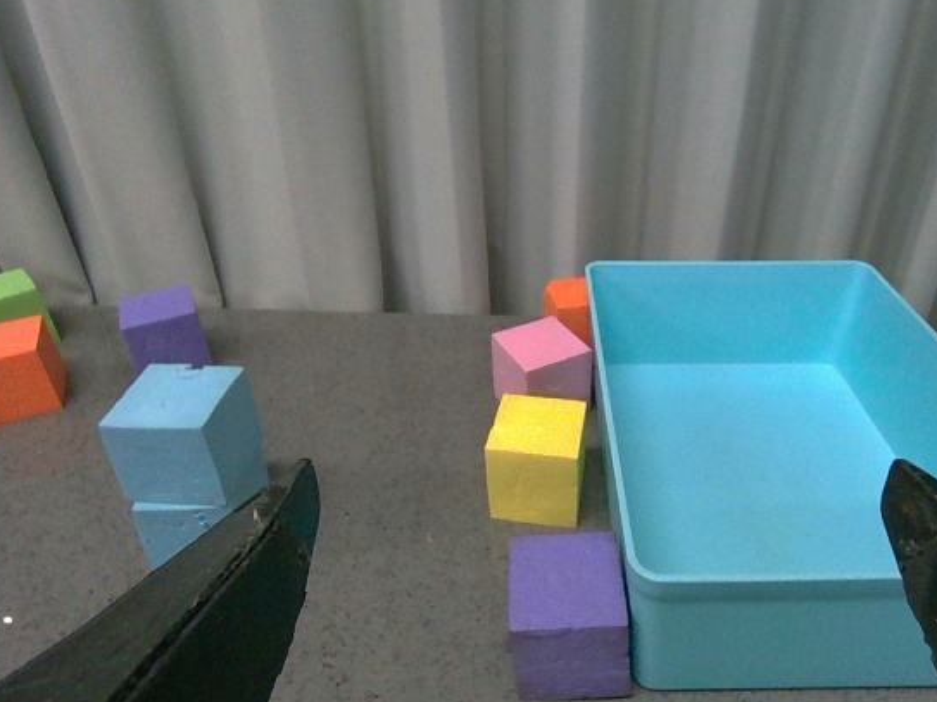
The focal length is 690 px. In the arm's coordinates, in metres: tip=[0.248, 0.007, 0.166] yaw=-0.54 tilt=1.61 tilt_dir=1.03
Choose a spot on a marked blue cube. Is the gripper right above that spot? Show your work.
Marked blue cube: at (182, 432)
Where the gripper would land: below the image
Gap right in the image ≈ -0.203 m
Gap up in the image ≈ 0.224 m
Image right, in the arm's axes = (cos(yaw), sin(yaw)) = (cos(-0.54), sin(-0.54)) = (0.858, -0.514)
Image up, in the arm's axes = (-sin(yaw), cos(yaw)) = (0.514, 0.858)
Move = gap right * image right + gap up * image up = -0.203 * (0.858, -0.514) + 0.224 * (0.514, 0.858) = (-0.059, 0.297) m
Goal = tip + move = (0.248, 0.007) + (-0.059, 0.297) = (0.189, 0.304) m
Length of the move = sqrt((-0.059)^2 + 0.297^2) = 0.303 m
Lined up (within 0.02 m)? 0.303 >= 0.02, so no
